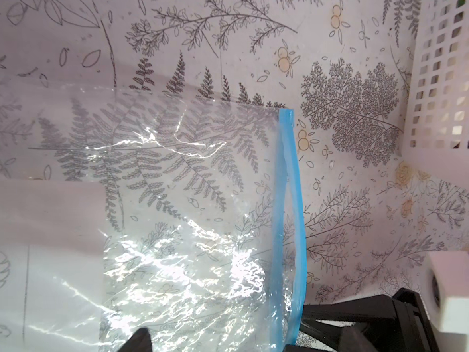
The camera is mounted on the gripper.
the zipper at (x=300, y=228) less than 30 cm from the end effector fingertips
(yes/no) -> yes
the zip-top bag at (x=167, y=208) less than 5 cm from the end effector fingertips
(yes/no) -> no
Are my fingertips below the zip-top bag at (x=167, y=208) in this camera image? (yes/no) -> yes
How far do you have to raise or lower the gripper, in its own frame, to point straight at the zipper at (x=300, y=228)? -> 4.1 cm down
